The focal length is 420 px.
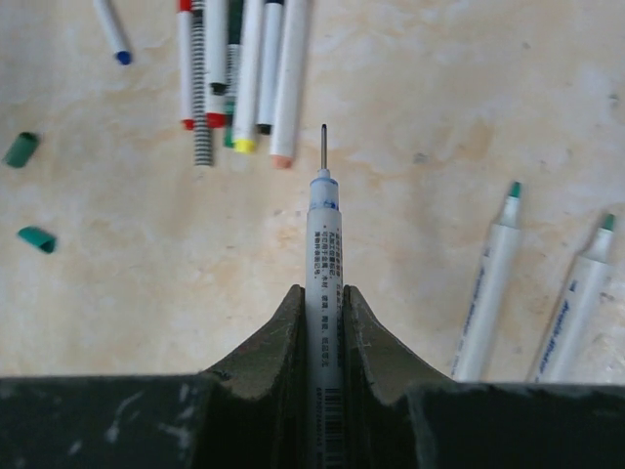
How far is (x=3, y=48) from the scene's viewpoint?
36.5 cm

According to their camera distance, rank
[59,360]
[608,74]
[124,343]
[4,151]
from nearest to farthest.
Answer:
[608,74], [124,343], [59,360], [4,151]

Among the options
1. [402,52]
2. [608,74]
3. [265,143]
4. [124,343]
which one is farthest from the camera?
[124,343]

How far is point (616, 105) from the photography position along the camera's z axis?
0.552 ft

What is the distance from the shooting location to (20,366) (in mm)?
358

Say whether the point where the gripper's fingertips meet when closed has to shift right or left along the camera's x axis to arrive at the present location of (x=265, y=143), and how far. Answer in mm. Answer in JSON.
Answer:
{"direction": "left", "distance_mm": 33}

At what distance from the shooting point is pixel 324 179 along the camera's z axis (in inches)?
5.33

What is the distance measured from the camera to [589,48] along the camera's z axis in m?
0.173

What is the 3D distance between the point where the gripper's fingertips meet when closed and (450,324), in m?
0.083

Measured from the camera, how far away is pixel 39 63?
34.3cm

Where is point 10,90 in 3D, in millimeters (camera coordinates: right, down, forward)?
(-248, -118, 361)

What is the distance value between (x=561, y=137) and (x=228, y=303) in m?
0.200

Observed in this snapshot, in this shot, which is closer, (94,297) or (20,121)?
(94,297)

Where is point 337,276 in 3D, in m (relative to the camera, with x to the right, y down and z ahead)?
(0.007, 0.012, 0.123)

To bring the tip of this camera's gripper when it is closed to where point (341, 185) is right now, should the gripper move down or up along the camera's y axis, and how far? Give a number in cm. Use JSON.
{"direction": "up", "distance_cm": 4.8}

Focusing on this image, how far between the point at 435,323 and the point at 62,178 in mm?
294

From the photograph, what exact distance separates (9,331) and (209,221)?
0.757 ft

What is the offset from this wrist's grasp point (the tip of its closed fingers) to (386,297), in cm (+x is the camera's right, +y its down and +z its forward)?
(3.2, 1.1, 6.6)

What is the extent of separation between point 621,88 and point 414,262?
11.6 cm

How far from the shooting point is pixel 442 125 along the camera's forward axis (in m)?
0.202

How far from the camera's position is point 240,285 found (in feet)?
0.842

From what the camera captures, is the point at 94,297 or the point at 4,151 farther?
the point at 4,151

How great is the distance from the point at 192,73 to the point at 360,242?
14.9cm

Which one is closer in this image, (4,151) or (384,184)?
(384,184)

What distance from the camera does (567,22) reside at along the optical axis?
176 mm

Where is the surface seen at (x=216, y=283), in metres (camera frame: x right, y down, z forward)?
(-0.059, 0.030, 0.265)

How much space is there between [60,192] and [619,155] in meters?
0.361
